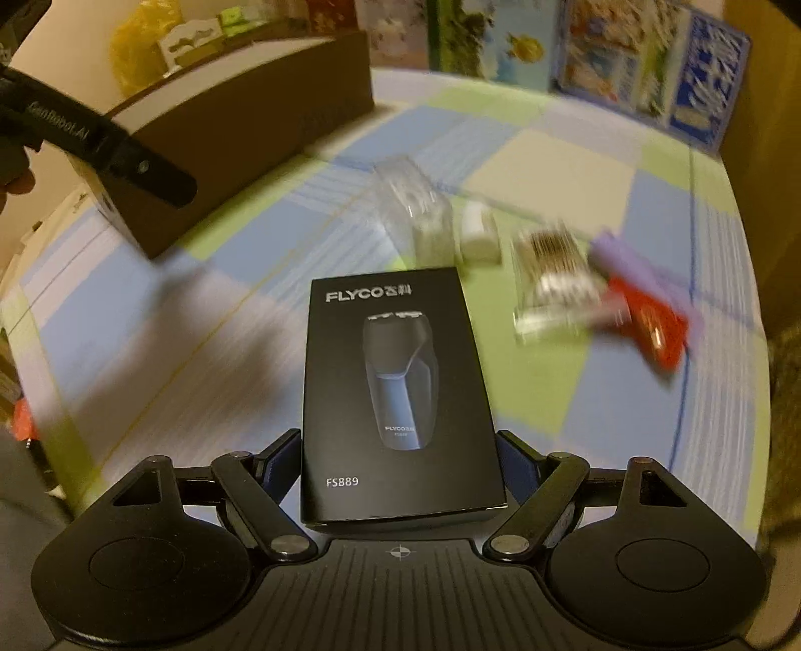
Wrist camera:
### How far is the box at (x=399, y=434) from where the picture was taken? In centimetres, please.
12.3 cm

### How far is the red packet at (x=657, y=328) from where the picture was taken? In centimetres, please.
19.0 cm

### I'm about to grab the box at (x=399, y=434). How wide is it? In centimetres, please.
6.5 cm

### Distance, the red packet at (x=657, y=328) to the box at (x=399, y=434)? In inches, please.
6.9 in

